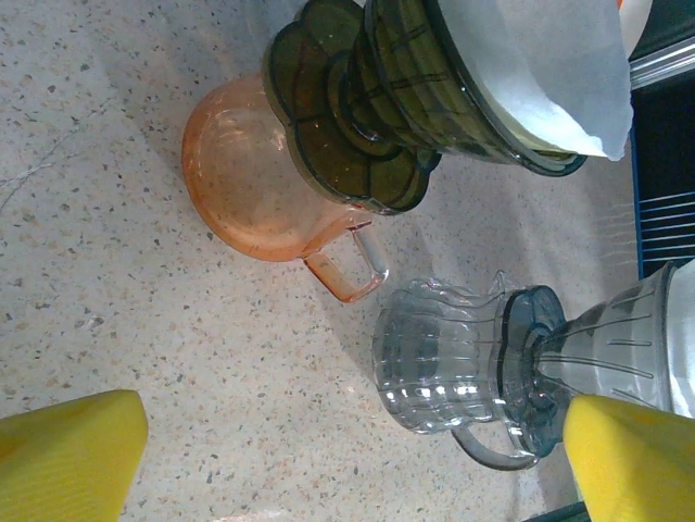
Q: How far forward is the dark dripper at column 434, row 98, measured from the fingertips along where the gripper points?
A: 2.2 inches.
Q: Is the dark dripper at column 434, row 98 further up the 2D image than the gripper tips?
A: Yes.
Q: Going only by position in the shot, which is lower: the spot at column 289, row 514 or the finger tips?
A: The spot at column 289, row 514.
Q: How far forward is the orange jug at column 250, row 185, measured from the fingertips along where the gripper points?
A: 6.4 inches.
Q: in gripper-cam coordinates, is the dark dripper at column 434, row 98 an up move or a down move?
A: Up.
